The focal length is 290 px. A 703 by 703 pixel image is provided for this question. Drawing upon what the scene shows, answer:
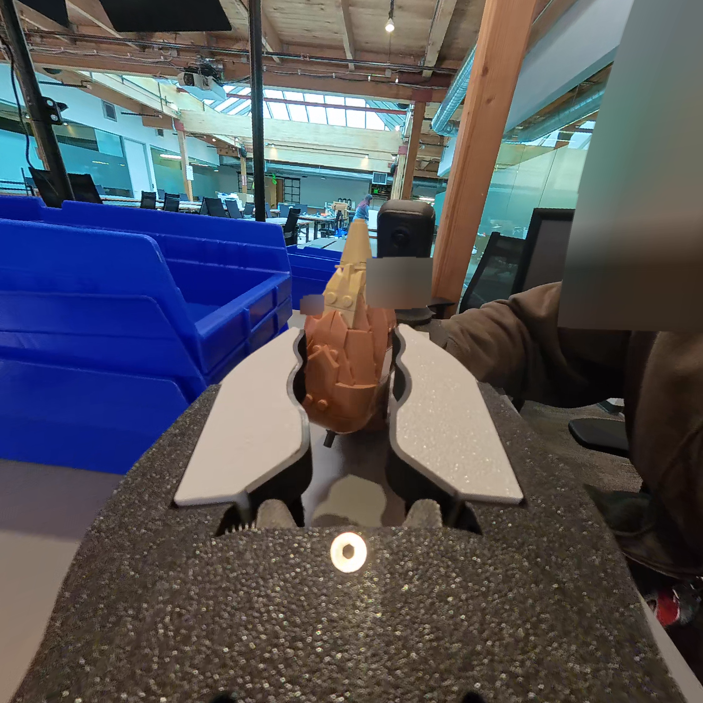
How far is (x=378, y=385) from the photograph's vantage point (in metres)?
0.136

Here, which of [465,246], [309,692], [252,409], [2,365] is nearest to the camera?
[309,692]

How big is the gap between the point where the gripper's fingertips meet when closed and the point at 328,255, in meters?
0.857

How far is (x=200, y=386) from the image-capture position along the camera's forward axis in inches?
6.98

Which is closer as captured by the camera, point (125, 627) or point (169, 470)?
point (125, 627)

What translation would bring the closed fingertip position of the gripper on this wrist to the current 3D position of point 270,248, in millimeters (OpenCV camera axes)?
(-90, -107, 188)

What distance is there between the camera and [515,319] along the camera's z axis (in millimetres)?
376

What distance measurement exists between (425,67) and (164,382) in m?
6.170

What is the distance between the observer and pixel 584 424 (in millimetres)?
516

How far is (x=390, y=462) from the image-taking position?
0.075m

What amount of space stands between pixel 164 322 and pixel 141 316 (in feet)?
0.041

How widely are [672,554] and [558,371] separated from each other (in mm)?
195

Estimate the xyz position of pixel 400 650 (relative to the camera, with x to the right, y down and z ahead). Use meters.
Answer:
(0.007, 0.040, 0.040)

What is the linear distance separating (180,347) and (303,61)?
6757mm

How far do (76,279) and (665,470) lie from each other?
47.6 cm

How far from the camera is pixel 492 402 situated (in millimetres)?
86

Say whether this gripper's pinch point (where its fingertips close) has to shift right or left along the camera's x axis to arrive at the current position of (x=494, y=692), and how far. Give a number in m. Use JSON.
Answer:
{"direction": "right", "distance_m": 0.019}

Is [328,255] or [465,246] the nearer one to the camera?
[328,255]

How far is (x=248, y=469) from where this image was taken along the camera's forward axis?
68 millimetres

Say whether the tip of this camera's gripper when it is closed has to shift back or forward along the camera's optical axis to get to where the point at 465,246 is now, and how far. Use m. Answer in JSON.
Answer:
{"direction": "forward", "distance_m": 1.431}

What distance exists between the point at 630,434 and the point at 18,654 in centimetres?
52.0

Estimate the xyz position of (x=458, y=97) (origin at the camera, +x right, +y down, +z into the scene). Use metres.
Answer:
(1.466, -3.492, 4.051)

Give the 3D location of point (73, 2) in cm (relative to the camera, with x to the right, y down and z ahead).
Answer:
(-358.2, -449.3, 379.9)

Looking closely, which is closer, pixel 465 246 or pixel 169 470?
pixel 169 470

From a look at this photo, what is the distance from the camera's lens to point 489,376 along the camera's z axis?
365mm

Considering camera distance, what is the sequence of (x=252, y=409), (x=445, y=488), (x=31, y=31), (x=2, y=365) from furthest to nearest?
1. (x=31, y=31)
2. (x=2, y=365)
3. (x=252, y=409)
4. (x=445, y=488)

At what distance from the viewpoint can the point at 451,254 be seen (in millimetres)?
1594
